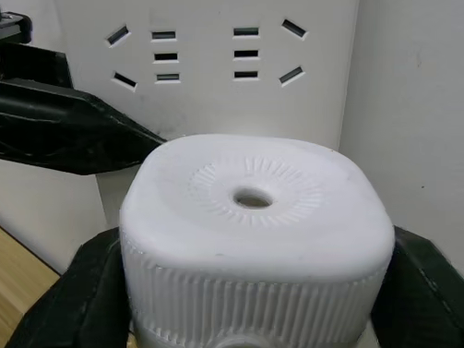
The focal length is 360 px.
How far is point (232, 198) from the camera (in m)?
0.083
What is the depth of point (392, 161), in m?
0.148
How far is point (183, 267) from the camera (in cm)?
6.3
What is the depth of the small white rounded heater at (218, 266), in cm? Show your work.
Actual size ≈ 5.0 cm
Endpoints: (125, 260), (382, 277)
Size in pixels = √((382 − 125)² + (277 − 260)²) = 258 px
Distance = focal length × actual size ÷ size in pixels = 360 × 5.0 ÷ 258 = 7.0 cm
